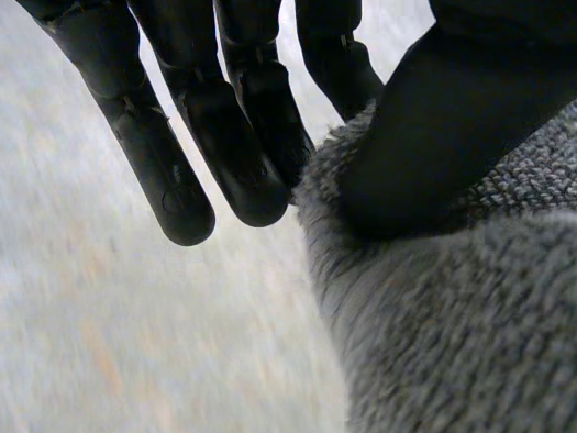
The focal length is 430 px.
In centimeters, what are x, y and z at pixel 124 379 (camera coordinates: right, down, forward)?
(-21.3, 21.4, 56.5)

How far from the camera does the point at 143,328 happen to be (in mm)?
585

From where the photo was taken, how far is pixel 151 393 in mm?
558

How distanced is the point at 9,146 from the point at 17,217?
0.11 metres

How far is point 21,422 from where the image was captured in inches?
21.51

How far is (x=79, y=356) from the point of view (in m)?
0.57

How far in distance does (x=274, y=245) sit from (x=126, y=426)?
0.992ft

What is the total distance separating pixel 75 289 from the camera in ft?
1.97

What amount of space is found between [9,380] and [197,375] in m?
0.24

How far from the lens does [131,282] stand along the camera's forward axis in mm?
603

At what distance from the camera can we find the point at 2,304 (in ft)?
1.94

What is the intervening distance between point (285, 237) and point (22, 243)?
0.37m

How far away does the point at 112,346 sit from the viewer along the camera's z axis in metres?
0.58

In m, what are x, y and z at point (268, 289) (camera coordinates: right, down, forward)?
(-0.027, 0.103, 0.608)

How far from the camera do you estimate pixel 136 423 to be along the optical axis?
54.7 cm

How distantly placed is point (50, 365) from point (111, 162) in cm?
29.3

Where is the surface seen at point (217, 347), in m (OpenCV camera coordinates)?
(-0.096, 0.177, 0.579)

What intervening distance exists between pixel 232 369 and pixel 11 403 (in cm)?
28.0
